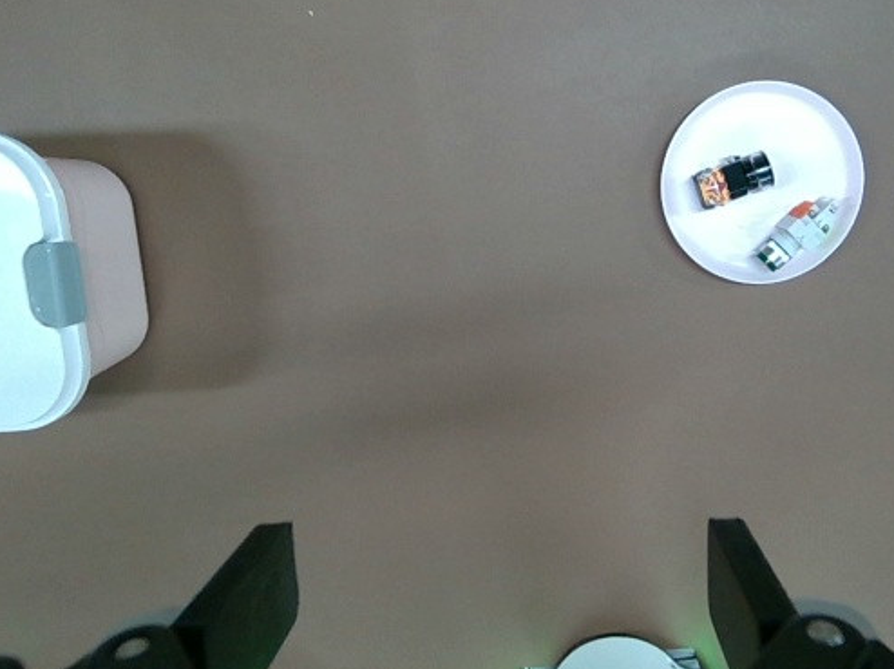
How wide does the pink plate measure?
7.3 inches
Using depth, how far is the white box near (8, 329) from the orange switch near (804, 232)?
26.0 inches
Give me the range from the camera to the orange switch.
24.7 inches
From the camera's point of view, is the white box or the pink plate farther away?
the pink plate
